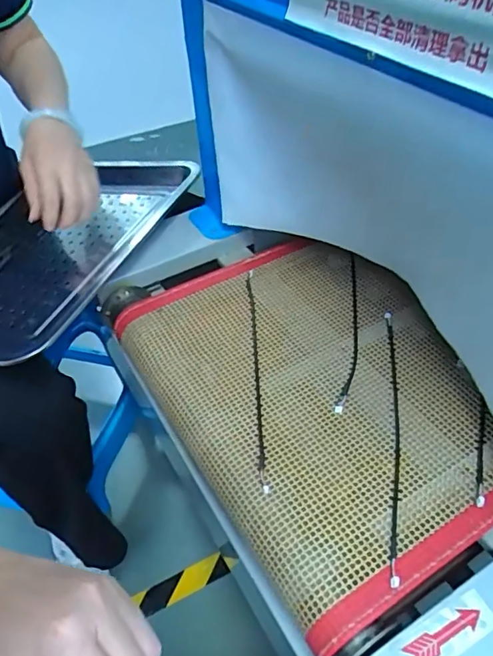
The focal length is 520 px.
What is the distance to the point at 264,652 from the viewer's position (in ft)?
2.923

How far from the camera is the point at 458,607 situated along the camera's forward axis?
1.136 ft

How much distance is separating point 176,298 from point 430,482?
32.6 cm

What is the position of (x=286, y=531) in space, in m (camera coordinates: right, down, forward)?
(0.031, 0.159, 0.404)

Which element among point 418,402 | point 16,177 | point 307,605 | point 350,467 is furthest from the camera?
point 16,177

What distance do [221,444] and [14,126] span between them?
0.609 meters

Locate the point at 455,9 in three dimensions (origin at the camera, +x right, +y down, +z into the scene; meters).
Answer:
(0.113, -0.172, 0.280)

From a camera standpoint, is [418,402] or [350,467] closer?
[350,467]

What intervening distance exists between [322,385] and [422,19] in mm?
310

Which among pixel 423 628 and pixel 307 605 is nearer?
pixel 423 628

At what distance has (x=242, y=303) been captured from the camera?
1.920 ft

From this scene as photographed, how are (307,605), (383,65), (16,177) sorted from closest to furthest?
(383,65), (307,605), (16,177)

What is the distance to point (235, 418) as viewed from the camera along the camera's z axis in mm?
483

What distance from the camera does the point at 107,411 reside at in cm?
119.6

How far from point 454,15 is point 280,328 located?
1.097ft

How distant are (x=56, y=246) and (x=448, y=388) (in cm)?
52.0

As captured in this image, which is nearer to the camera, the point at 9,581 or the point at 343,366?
the point at 9,581

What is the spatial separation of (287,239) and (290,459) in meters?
0.311

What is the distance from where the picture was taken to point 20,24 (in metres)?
0.765

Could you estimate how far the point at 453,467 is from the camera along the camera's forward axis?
43.4 cm

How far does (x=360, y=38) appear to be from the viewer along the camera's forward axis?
13.58 inches

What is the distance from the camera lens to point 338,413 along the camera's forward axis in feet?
1.560

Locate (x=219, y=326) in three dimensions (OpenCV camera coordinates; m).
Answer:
(-0.029, -0.002, 0.565)
